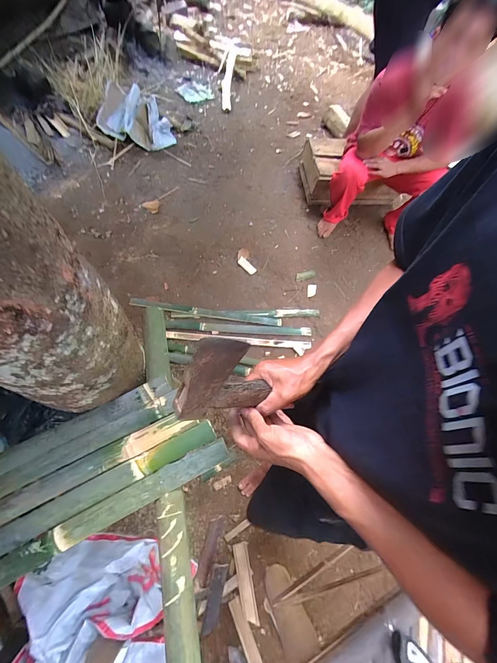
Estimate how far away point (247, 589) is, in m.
1.052
